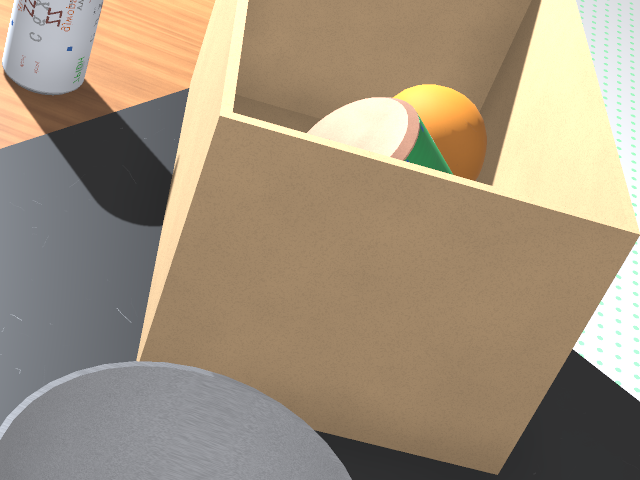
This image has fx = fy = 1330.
Need depth of the spot at pixel (550, 53) from the camera. (in meters) -> 0.797 m
Need depth of the spot at pixel (366, 58) from the camera. (in meters) -> 0.895 m
Need depth of the spot at pixel (91, 238) from the camera. (in meters) -> 0.755 m
Need depth of the spot at pixel (149, 261) from the camera. (in meters) -> 0.756 m
